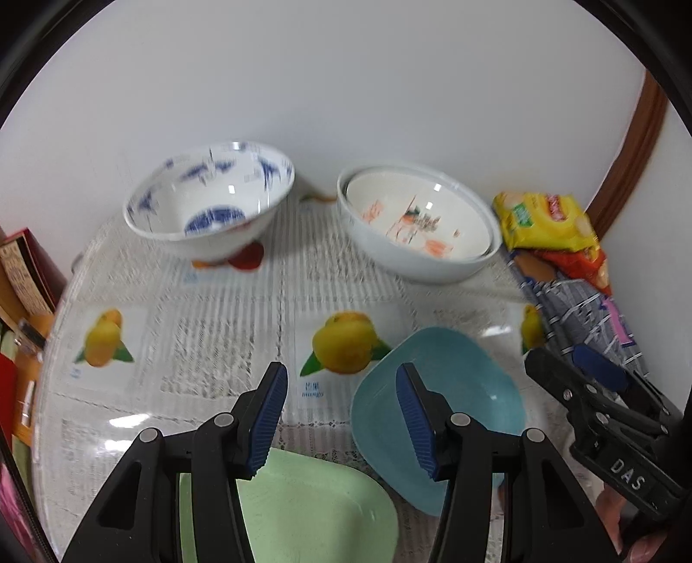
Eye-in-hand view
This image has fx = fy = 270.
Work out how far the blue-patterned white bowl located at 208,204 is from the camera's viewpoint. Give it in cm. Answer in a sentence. From the viewpoint of this photo, the blue-patterned white bowl located at 208,204 is 28.6cm away.
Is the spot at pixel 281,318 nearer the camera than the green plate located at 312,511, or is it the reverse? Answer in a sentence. Out of the spot at pixel 281,318 and the green plate located at 312,511, closest to the camera is the green plate located at 312,511.
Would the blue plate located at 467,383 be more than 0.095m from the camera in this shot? yes
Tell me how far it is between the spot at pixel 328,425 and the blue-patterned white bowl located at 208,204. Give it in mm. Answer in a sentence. The direct distance between the spot at pixel 328,425 and the blue-patterned white bowl located at 208,204 works out to 283mm.
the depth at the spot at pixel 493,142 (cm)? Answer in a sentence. Measured from the camera, the spot at pixel 493,142 is 30.8cm away.
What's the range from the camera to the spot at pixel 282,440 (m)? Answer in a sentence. The estimated depth of the spot at pixel 282,440 from the camera is 0.177m.
